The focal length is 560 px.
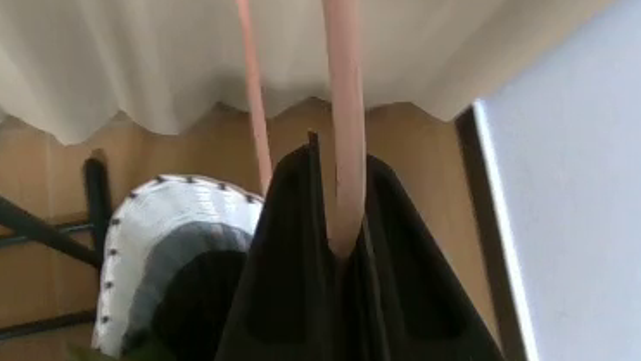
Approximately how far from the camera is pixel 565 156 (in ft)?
2.974

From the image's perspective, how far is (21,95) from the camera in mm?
800

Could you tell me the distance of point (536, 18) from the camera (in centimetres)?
83.3

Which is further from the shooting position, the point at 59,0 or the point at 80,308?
the point at 80,308

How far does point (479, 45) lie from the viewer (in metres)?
0.941

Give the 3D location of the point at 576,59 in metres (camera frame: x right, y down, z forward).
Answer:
(0.378, -0.180, 0.862)

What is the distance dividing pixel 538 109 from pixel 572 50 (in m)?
0.119

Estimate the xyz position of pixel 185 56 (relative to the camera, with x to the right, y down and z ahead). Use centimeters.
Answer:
(-20.5, -18.7, 84.2)

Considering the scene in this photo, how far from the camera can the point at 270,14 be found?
820 mm

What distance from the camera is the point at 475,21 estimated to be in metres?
0.872

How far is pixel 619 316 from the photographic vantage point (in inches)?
32.70

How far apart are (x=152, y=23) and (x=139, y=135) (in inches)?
13.38

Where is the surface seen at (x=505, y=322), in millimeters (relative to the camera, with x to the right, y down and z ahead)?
(348, 269, 1087)

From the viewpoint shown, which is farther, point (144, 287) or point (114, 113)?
point (114, 113)

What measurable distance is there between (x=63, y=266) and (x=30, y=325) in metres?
0.108

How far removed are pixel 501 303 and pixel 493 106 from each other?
0.374 meters

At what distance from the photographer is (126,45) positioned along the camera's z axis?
78.2 centimetres

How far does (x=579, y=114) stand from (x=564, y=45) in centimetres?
10.9

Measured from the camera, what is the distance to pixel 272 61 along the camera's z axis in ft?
3.194

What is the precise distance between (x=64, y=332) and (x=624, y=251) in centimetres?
87.4

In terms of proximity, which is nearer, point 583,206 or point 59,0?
point 59,0
